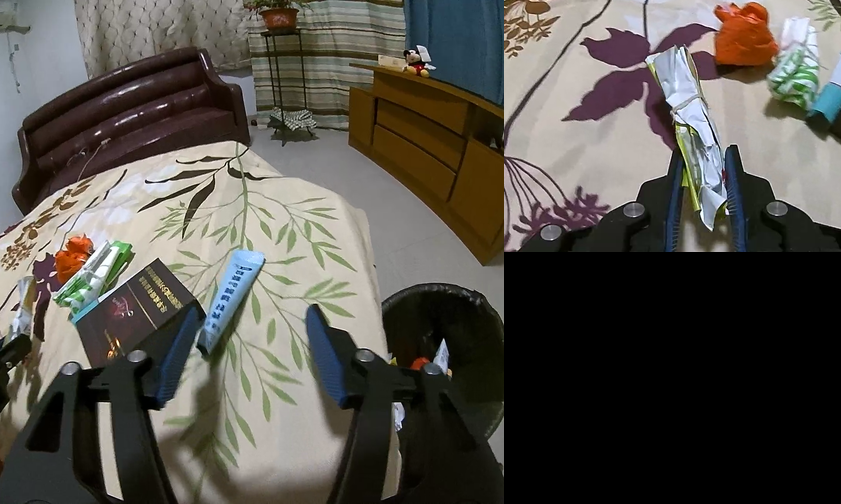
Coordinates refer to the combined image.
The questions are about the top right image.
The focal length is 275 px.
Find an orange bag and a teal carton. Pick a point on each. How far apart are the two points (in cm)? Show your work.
Orange bag: at (745, 36), depth: about 16.7 cm
Teal carton: at (829, 93), depth: about 15.6 cm
Gap across the image: about 6.2 cm
Depth gap = 16.7 - 15.6 = 1.1 cm
Distance = sqrt(gap across the image^2 + depth gap^2) = sqrt(6.2^2 + 1.1^2) = 6.3 cm
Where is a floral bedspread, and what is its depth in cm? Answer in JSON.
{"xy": [522, 66], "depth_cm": 19.2}
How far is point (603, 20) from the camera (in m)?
0.23
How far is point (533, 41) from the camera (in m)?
0.21
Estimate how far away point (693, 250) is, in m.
0.11
